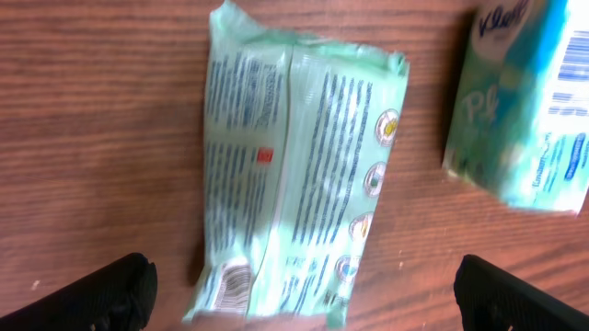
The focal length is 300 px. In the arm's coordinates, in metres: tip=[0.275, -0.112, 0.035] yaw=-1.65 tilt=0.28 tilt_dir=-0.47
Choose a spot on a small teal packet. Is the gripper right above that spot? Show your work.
Small teal packet: pixel (518, 145)
Going straight down, the gripper lands at: (287, 246)
Gap right in the picture ≈ 0.072 m
Gap up in the picture ≈ 0.040 m
Picture right, in the arm's axes = (cos(yaw), sin(yaw)) = (cos(-1.65), sin(-1.65)) = (-0.079, -0.997)
Picture up, in the arm's axes = (-sin(yaw), cos(yaw)) = (0.997, -0.079)
Move = gap right * picture right + gap up * picture up = 0.072 * (-0.079, -0.997) + 0.040 * (0.997, -0.079) = (0.034, -0.075) m
Goal = tip + move = (0.275, -0.112) + (0.034, -0.075) = (0.309, -0.187) m
Distance to move = sqrt(0.034^2 + (-0.075)^2) = 0.082 m
Lined up (within 0.02 m)? 0.082 >= 0.02, so no
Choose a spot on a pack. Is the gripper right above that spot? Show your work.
Pack: pixel (306, 91)
Going straight down, the gripper lands at: (287, 246)
Gap right in the picture ≈ 0.006 m
Gap up in the picture ≈ 0.057 m
Picture right, in the arm's axes = (cos(yaw), sin(yaw)) = (cos(-1.65), sin(-1.65)) = (-0.079, -0.997)
Picture up, in the arm's axes = (-sin(yaw), cos(yaw)) = (0.997, -0.079)
Move = gap right * picture right + gap up * picture up = 0.006 * (-0.079, -0.997) + 0.057 * (0.997, -0.079) = (0.056, -0.010) m
Goal = tip + move = (0.275, -0.112) + (0.056, -0.010) = (0.331, -0.122) m
Distance to move = sqrt(0.056^2 + (-0.010)^2) = 0.057 m
Lined up (within 0.02 m)? 0.057 >= 0.02, so no
